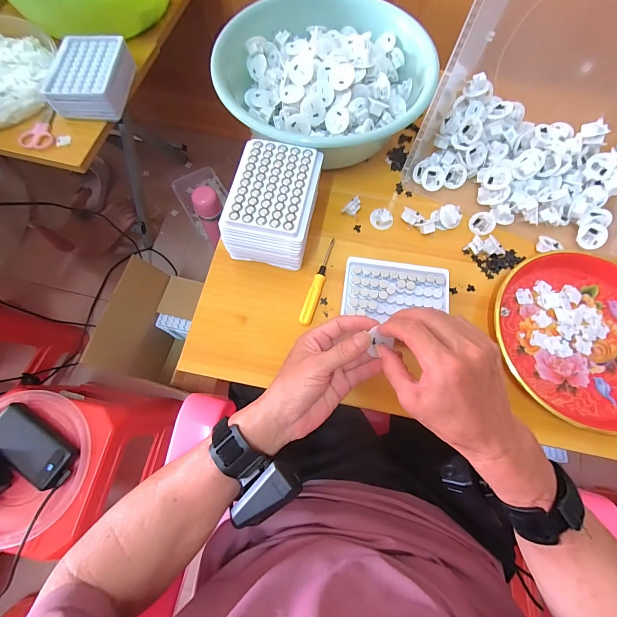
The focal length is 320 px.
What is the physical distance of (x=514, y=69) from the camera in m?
0.413

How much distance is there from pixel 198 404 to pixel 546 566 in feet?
1.212

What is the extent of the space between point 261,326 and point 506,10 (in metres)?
0.471

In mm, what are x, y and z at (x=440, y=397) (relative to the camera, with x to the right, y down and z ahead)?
(104, 70, 249)

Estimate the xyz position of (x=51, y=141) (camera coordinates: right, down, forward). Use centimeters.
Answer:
(-38.0, -24.7, 46.8)

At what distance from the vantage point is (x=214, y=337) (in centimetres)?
39.2

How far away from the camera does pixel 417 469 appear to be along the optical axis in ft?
1.351

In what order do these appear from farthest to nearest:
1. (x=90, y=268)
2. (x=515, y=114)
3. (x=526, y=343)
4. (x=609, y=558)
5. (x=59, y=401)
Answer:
(x=90, y=268)
(x=59, y=401)
(x=515, y=114)
(x=526, y=343)
(x=609, y=558)

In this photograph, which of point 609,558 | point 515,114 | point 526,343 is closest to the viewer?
point 609,558

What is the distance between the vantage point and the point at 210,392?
69.6 cm

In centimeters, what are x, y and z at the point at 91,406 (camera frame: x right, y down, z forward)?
(-38.8, 17.6, 56.7)

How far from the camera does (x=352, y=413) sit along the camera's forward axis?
43.9 cm

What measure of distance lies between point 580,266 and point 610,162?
13.7 cm

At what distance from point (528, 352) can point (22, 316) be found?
91.9 centimetres

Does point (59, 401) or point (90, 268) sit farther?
point (90, 268)

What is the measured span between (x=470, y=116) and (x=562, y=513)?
1.475 ft

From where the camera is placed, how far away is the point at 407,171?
1.460ft

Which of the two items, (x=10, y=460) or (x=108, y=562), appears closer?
(x=108, y=562)

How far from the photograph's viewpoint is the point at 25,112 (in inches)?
18.50

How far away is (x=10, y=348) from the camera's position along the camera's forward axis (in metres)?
0.879

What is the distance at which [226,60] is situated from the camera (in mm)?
412

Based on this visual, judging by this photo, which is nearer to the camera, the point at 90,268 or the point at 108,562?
the point at 108,562

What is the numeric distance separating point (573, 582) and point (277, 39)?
2.291 feet
